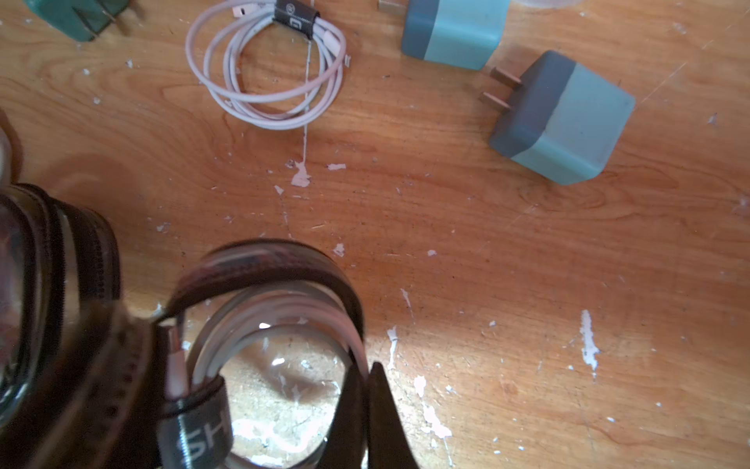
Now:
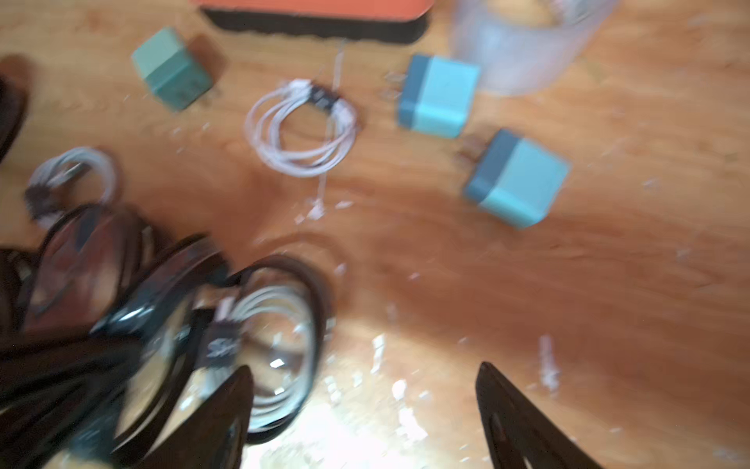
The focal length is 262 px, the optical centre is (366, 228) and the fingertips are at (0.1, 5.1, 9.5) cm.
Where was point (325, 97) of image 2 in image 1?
[298, 15]
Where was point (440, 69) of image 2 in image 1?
out of view
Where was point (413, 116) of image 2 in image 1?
[427, 39]
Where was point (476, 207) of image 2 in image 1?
[508, 162]
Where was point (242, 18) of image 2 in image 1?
out of view
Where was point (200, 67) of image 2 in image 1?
out of view
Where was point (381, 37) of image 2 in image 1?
out of view
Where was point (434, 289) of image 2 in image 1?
[456, 267]
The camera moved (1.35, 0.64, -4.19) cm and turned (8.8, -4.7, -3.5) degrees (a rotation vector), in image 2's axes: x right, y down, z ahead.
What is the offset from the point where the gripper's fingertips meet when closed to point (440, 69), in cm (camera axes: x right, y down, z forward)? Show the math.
Same point in image 1: out of view, so can't triangulate
Estimated depth ≈ 17.3 cm
Right of the camera ≈ 4.9 cm
Down from the camera ≈ -9.8 cm
Offset = (right, down, depth) − fingertips = (4.9, -9.8, 17.3) − (0.1, 5.1, 9.5) = (4.8, -14.9, 7.8) cm
Would the fingertips close on that exact spot? no
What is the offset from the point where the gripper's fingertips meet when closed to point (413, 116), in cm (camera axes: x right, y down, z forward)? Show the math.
Same point in image 1: (427, 39)
Lens distortion: small
Without the rotation = (427, 39) rotated by (-8.8, 4.7, 3.5) degrees = (453, 95)
Shift in x = 453 − 413 = 40 px
Pixels from centre = 453 − 366 = 87 px
Depth = (focal length × move right − pixels from centre × move ahead) / shift = (262 × 1.35 − 87 × (-4.19)) / 40 = (353.7 − (-364.53)) / 40 = 718.23 / 40 = 18.0 cm
Right of the camera ≈ 3.2 cm
Down from the camera ≈ -7.2 cm
Offset = (right, down, depth) − fingertips = (3.2, -7.2, 18.0) − (0.1, 5.1, 9.5) = (3.1, -12.3, 8.5) cm
Would the fingertips close on that exact spot? no
